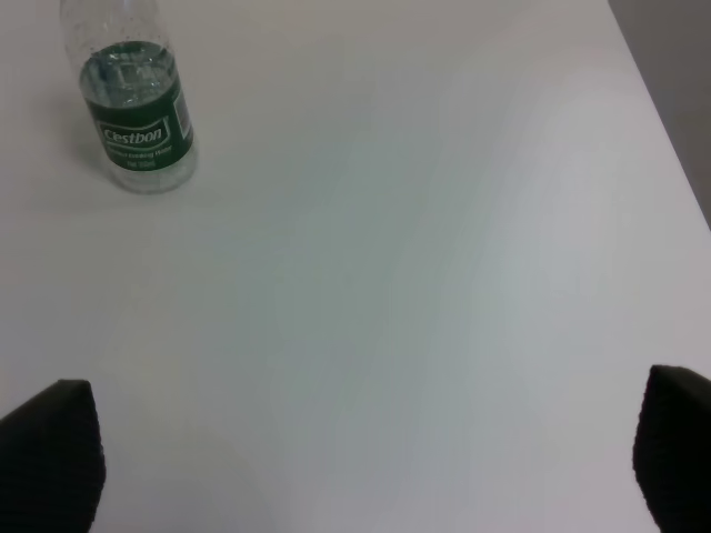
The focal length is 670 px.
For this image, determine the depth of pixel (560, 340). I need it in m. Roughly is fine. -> 0.40
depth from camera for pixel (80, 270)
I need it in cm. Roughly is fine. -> 40
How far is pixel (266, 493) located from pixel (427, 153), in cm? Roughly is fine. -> 27
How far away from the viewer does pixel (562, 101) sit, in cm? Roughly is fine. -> 54
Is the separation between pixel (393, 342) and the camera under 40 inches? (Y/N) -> Y
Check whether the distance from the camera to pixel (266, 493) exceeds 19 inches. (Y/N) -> N
